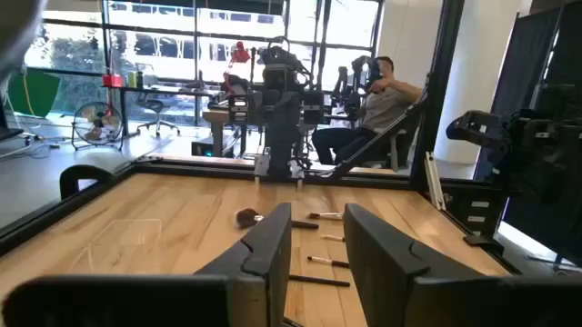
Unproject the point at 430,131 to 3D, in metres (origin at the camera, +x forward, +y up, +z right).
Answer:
(0.729, 0.088, 0.342)

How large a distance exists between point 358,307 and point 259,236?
331mm

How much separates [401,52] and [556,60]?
1.622 meters

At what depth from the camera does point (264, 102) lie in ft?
1.854

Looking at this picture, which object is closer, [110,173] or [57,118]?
[110,173]

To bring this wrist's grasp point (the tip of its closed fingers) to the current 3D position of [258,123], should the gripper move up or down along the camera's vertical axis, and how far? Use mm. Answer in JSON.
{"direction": "up", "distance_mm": 101}

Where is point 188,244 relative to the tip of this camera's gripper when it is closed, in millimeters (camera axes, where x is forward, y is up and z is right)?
(349, -103, -173)

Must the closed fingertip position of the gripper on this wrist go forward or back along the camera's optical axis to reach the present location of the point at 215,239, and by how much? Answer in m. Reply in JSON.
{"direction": "forward", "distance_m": 0.372}

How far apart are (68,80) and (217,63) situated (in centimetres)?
207.3

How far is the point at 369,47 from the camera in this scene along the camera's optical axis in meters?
3.522

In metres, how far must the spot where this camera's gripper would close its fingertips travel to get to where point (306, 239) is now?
0.407

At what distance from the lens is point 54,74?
3927mm

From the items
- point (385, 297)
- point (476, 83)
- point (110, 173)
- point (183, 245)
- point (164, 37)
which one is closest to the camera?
point (385, 297)

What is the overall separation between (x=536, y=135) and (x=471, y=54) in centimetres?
329.8

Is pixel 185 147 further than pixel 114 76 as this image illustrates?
No

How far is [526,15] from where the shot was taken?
2.536 meters

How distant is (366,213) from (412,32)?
4.042 metres

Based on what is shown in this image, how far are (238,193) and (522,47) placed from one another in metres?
3.026

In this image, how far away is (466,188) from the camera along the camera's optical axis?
0.766 metres

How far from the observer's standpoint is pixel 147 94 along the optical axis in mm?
4033

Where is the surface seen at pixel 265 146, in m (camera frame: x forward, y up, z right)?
(0.739, 0.050, -0.067)

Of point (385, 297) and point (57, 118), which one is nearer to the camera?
point (385, 297)

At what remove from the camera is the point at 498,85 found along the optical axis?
2782 mm

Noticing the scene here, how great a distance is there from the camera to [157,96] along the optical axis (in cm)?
405.5

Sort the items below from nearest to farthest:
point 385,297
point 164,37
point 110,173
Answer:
point 385,297 → point 110,173 → point 164,37

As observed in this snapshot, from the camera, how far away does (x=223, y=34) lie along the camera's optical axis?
3790 mm

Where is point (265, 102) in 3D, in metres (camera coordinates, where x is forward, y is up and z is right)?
(0.566, 0.124, -0.052)
